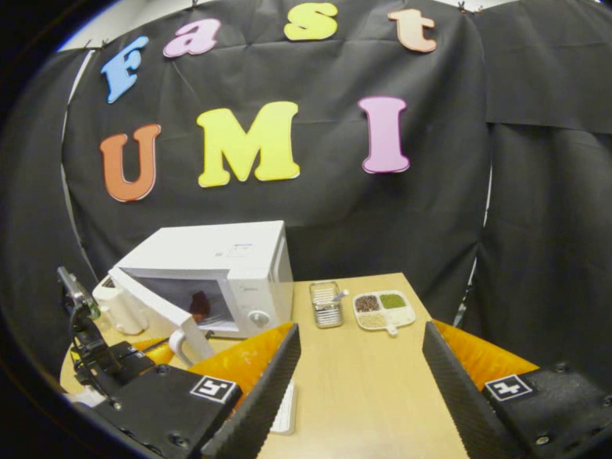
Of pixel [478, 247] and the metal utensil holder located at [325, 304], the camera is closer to the metal utensil holder located at [325, 304].
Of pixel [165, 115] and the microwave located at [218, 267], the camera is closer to the microwave located at [218, 267].
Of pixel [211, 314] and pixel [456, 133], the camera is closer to pixel [211, 314].
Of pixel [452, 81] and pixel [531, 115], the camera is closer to pixel [531, 115].
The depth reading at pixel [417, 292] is 38.4 inches.
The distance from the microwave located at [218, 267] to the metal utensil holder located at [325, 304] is 11.9 inches.
